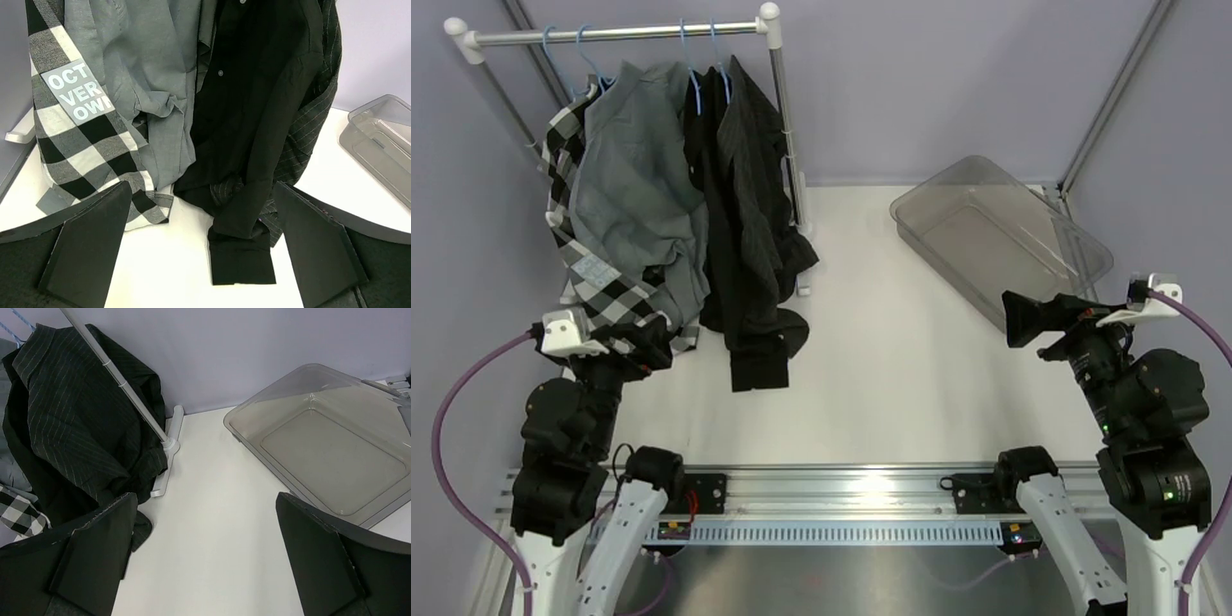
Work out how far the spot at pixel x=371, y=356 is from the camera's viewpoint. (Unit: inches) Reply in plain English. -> I'd estimate 25.8 inches.
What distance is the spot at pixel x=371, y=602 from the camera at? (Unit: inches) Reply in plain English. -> About 2.6 inches from the camera.
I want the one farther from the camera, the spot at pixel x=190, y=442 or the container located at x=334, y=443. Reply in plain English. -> The spot at pixel x=190, y=442 sits farther back.
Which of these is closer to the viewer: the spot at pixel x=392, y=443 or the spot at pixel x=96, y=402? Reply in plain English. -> The spot at pixel x=392, y=443 is closest.
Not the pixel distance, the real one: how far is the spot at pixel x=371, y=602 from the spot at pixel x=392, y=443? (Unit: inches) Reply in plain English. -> 23.7 inches or so.
